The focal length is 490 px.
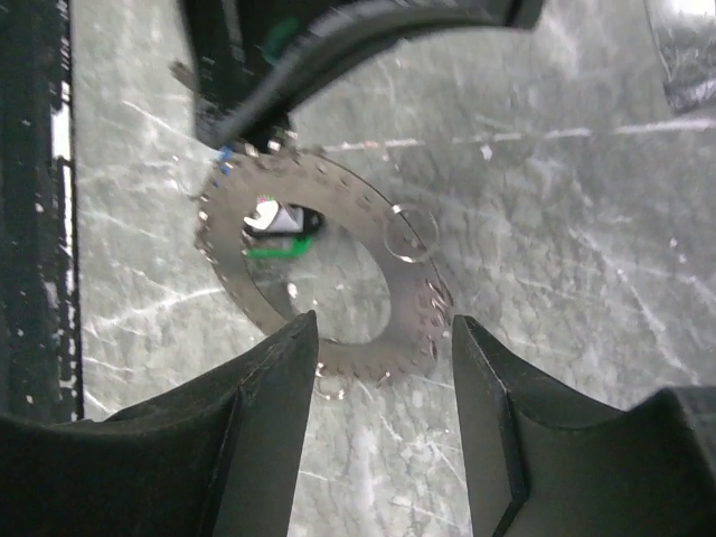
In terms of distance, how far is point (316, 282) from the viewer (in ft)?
0.971

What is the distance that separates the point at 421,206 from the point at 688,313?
17.0cm

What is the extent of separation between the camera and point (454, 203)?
0.286 m

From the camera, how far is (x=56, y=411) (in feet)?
1.032

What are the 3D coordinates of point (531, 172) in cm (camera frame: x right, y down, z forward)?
(10.4, -5.7, 28.0)

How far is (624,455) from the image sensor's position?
0.132ft

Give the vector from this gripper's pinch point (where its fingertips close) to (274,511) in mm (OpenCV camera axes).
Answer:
(-26, 33, -46)

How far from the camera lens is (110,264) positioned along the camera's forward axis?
1.029 ft

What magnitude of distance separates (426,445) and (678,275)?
179mm

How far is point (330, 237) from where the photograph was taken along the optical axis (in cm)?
29.5

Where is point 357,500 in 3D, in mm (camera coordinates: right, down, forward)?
(0, 138, 290)

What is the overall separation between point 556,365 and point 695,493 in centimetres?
26.6

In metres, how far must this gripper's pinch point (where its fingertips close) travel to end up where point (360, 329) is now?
0.144

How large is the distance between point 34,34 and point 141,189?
12.1 cm

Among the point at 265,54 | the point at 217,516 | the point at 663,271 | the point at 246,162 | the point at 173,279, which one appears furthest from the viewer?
the point at 173,279

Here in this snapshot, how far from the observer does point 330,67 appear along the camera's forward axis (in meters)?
0.146

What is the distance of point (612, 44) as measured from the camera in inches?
10.83

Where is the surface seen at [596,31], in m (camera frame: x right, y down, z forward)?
(0.143, -0.142, 0.277)

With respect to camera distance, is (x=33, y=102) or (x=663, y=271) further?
(x=33, y=102)

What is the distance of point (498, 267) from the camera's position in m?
0.281

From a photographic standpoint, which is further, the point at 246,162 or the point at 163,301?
the point at 163,301

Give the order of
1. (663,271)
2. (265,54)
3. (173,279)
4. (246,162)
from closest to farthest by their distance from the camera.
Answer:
1. (265,54)
2. (246,162)
3. (663,271)
4. (173,279)

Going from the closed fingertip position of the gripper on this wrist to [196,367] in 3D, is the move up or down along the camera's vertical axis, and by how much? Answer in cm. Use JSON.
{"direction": "down", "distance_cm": 4.2}

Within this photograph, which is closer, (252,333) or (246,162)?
(246,162)

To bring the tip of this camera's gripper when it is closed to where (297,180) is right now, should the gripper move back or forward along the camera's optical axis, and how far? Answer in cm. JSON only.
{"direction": "forward", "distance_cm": 3.7}

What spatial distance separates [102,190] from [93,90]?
2.52 inches

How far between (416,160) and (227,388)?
225 millimetres
